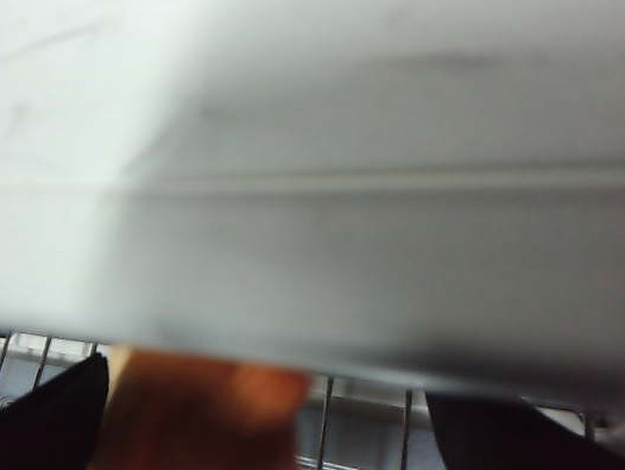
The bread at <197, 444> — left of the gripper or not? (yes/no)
yes

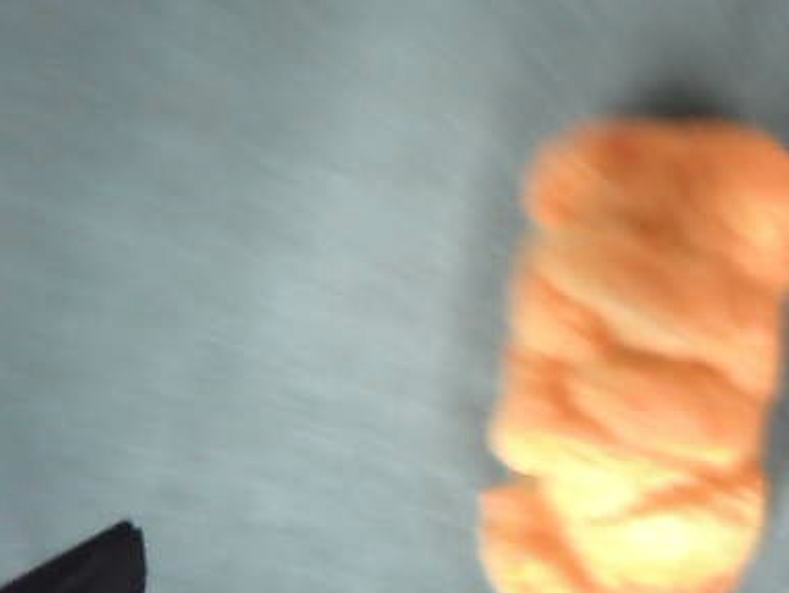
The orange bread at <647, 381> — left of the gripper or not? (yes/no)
no

